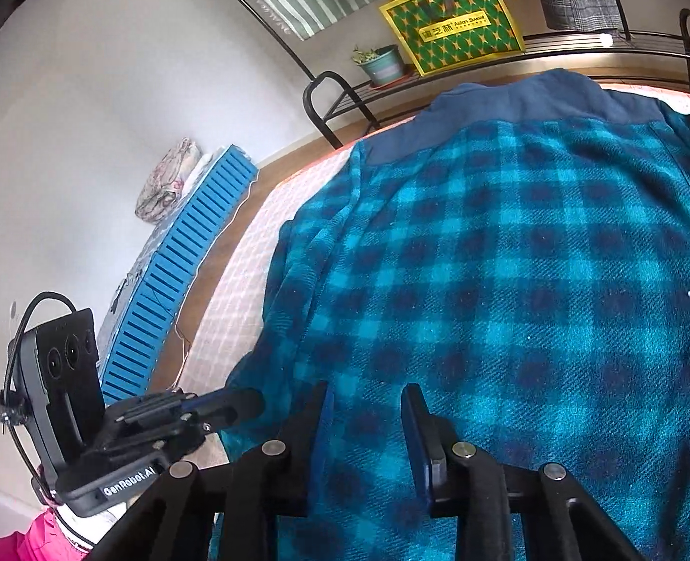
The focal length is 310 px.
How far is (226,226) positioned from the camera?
1.71 m

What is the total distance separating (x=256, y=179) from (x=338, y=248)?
1.74 meters

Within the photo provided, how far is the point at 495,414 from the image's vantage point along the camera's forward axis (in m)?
0.15

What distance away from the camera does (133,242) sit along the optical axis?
6.748 ft

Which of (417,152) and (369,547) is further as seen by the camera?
(417,152)

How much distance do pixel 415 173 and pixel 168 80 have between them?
202.7 centimetres

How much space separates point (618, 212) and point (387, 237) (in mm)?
218

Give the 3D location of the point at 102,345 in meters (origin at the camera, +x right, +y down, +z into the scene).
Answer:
(-1.408, 0.331, 1.340)

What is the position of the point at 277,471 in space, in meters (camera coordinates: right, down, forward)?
(-0.019, 0.050, 0.069)

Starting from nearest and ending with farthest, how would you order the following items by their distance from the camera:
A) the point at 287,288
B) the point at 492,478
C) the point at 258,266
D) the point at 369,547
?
the point at 492,478 → the point at 369,547 → the point at 287,288 → the point at 258,266

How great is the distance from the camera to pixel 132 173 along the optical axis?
1944mm

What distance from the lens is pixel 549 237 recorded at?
0.627 feet

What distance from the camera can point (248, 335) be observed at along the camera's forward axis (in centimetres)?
38.6

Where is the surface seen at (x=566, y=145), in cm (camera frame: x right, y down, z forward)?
(20.7, -13.6, 21.8)

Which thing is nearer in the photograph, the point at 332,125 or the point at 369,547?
the point at 369,547

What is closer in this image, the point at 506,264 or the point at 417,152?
the point at 506,264

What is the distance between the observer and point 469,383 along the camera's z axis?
0.18m

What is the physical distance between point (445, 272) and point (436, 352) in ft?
0.22

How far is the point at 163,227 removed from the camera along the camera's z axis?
169.9cm

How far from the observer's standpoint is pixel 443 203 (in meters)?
0.28

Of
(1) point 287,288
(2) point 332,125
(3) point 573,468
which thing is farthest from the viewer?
(2) point 332,125

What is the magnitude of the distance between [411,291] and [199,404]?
181mm

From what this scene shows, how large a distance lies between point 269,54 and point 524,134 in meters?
1.49
